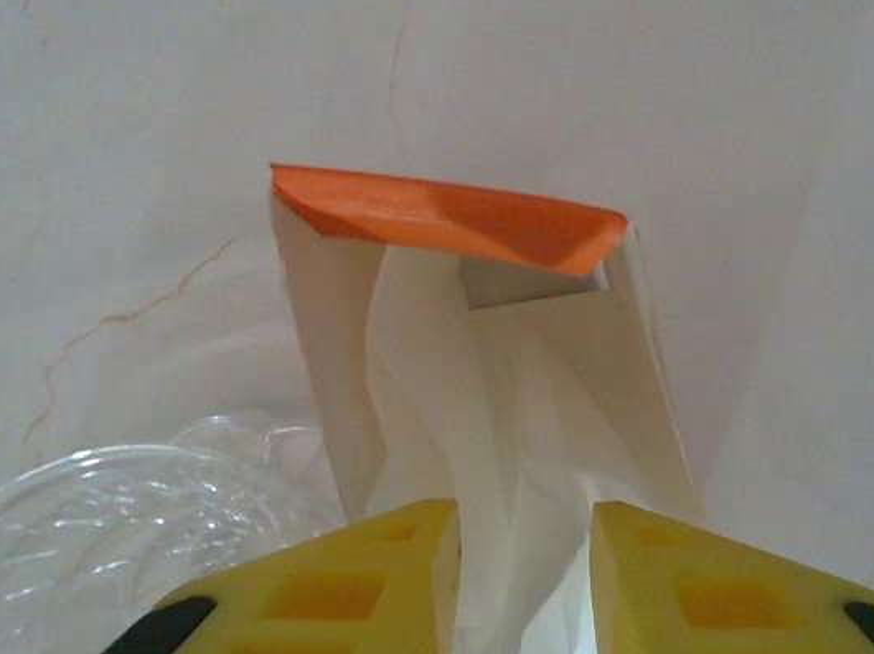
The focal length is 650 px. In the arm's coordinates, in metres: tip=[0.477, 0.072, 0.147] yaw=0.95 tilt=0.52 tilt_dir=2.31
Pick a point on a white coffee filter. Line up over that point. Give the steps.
White coffee filter: pixel (488, 383)
Going straight down, the gripper lands at: (480, 412)
Offset right in the picture ≈ 0.002 m
Offset up in the picture ≈ 0.010 m
Picture right, in the arm's axes = (cos(yaw), sin(yaw)) = (cos(0.95), sin(0.95)) = (0.582, 0.813)
Picture up, in the arm's axes = (-sin(yaw), cos(yaw)) = (-0.813, 0.582)
Move = offset right × picture right + offset up × picture up = 0.002 × (0.582, 0.813) + 0.010 × (-0.813, 0.582) = (-0.007, 0.007) m
Goal = tip + move = (0.477, 0.072) + (-0.007, 0.007) = (0.470, 0.079) m
Distance to move = √((-0.007)² + 0.007²) = 0.010 m
Lined up to begin with (within 0.02 m)? 0.010 < 0.02, so yes
